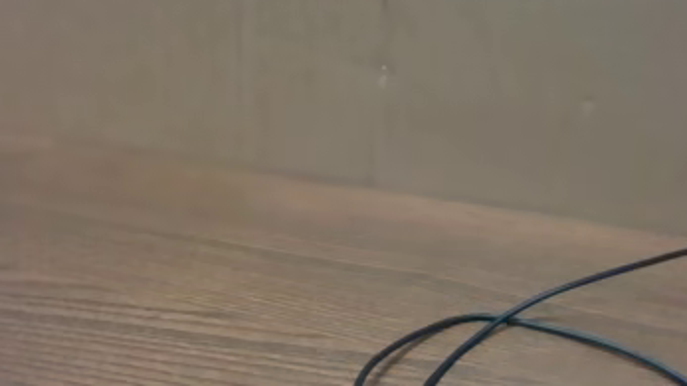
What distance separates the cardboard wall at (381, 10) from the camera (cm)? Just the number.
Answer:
59.7
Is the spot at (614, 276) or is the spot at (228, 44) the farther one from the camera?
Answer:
spot at (228, 44)
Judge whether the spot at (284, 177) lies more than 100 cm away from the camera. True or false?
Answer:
False.
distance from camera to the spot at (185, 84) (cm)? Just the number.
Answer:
68.9
